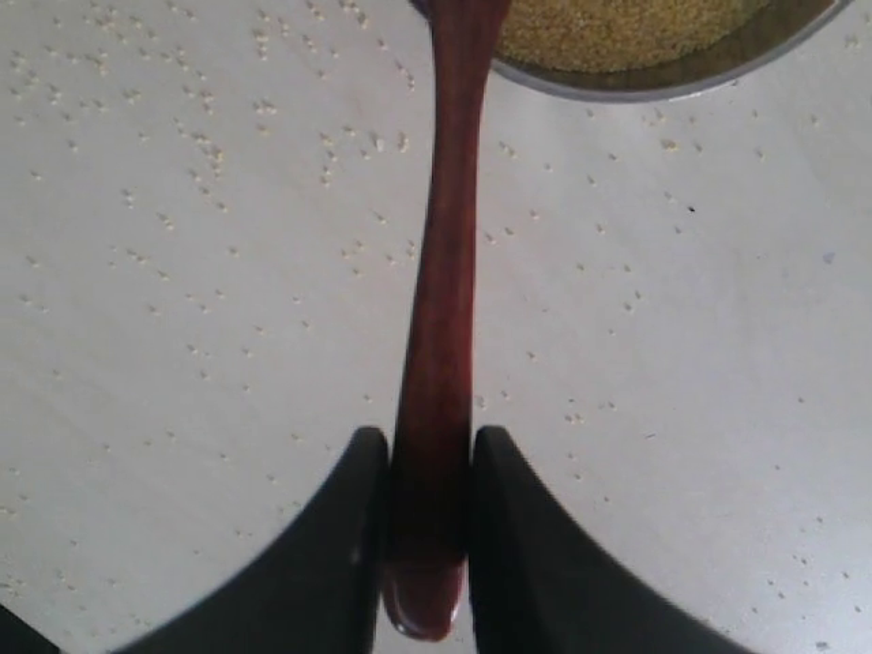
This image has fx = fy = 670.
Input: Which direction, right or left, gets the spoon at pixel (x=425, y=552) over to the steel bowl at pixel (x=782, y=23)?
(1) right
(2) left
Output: 1
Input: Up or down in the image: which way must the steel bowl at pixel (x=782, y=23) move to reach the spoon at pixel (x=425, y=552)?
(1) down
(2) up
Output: 1
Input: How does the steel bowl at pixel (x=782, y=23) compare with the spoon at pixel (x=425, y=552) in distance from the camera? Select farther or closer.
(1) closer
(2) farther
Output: 2
